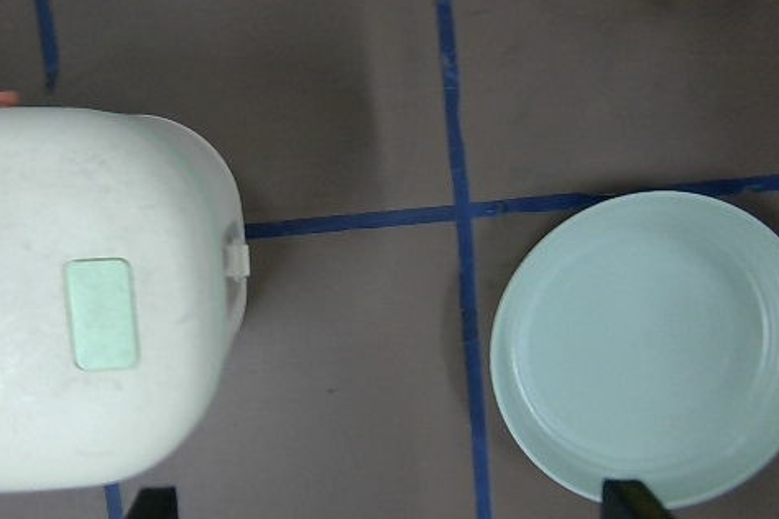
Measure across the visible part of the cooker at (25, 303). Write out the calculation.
True size ≈ 16.1 cm
Endpoints: (25, 107), (25, 490)
Size in the image = 490 − 107 = 383 px
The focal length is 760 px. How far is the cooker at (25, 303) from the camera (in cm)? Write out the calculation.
Depth = focal length × true size / size in the image = 760 × 16.1 / 383 = 31.9 cm
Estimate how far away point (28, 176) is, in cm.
29.5
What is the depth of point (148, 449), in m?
0.319
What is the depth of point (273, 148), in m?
0.473
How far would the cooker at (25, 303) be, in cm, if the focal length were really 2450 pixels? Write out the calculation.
Depth = focal length × true size / size in the image = 2450 × 16.1 / 383 = 103.0 cm
